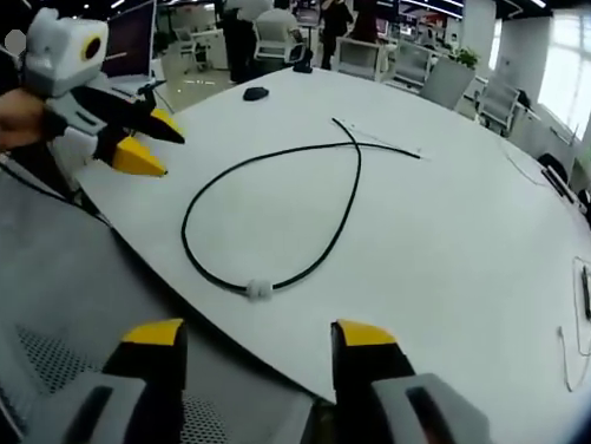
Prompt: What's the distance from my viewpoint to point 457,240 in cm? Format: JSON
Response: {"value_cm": 39}

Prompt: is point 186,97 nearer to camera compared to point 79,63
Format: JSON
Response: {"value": false}

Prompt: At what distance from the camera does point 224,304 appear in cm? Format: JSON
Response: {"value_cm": 30}

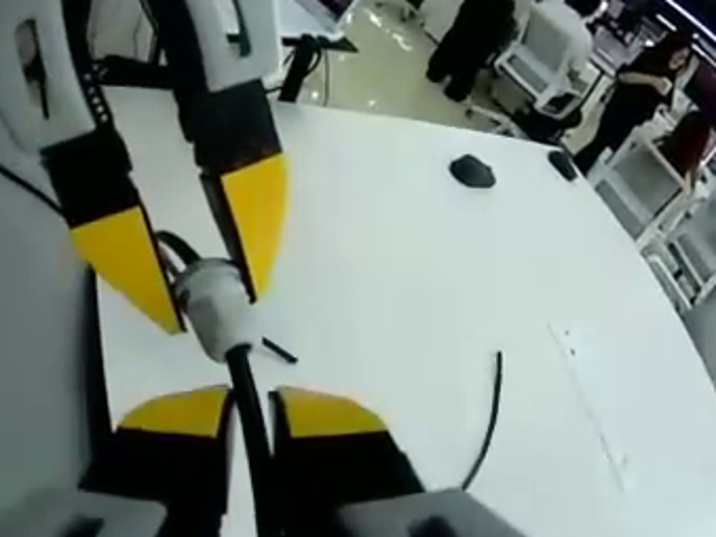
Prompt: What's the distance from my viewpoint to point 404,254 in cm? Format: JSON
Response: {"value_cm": 56}

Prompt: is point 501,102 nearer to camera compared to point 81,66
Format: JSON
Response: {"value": false}

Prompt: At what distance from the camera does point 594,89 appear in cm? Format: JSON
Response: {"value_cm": 308}

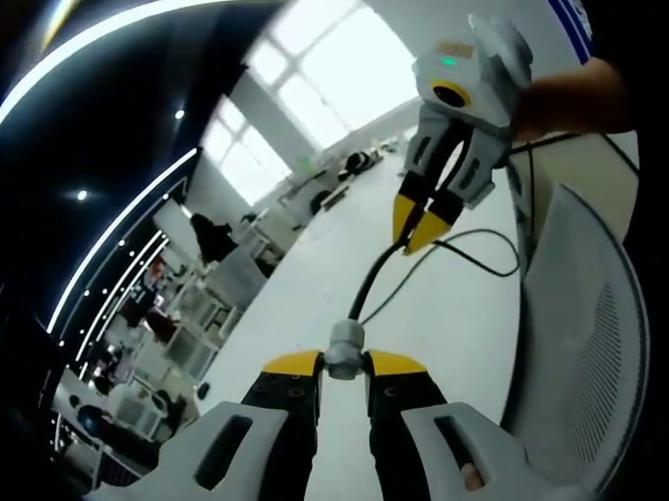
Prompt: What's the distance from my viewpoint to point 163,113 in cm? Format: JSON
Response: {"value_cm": 196}

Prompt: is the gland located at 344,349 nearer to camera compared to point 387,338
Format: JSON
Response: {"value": true}

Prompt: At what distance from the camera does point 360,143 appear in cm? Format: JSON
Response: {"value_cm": 237}

